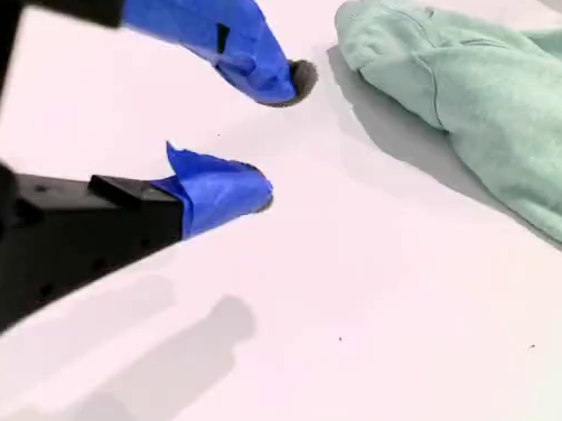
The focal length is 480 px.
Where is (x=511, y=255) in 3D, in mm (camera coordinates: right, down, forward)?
(84, 18, 173)

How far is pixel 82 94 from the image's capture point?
0.976 feet

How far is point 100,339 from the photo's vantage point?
15.8 cm

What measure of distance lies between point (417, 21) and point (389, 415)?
9.27 inches

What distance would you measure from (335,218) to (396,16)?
171 millimetres

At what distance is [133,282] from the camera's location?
0.576 feet

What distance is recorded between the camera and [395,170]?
0.718ft

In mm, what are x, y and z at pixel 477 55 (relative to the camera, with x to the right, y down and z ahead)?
(94, -82, 221)

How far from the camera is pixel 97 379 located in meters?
0.15

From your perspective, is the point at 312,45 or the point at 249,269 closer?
the point at 249,269

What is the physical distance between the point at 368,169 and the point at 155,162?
0.10m

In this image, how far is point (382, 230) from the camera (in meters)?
0.19

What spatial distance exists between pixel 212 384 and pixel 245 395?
10 mm

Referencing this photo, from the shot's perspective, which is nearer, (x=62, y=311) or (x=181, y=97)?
(x=62, y=311)

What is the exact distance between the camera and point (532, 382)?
0.14 metres

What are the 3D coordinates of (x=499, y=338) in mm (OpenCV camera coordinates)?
(67, 43, 147)

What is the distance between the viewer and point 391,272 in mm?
171

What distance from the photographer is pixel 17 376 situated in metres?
0.15

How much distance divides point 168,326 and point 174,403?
2.7cm

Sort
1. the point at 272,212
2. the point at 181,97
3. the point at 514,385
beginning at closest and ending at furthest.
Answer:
the point at 514,385
the point at 272,212
the point at 181,97

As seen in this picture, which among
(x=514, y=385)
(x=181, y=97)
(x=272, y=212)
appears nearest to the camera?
(x=514, y=385)

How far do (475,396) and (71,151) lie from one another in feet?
0.70
